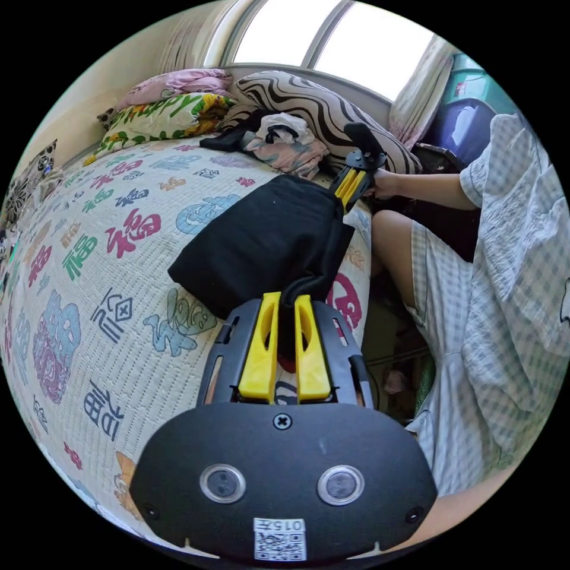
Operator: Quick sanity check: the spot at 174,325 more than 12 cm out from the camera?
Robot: Yes.
